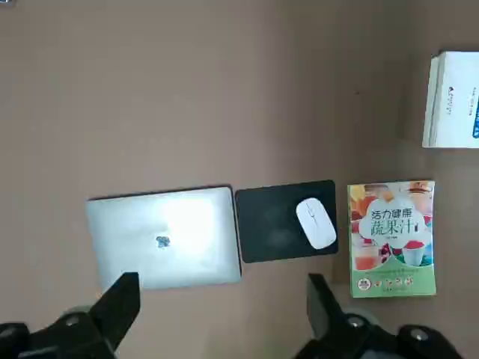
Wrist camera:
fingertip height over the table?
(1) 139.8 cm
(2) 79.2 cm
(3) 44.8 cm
3
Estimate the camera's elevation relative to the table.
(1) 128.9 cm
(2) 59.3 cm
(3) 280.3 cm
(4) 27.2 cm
2
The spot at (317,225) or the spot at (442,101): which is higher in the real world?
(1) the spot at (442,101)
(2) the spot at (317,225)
1
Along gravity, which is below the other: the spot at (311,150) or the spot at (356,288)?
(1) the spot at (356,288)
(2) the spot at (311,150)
2
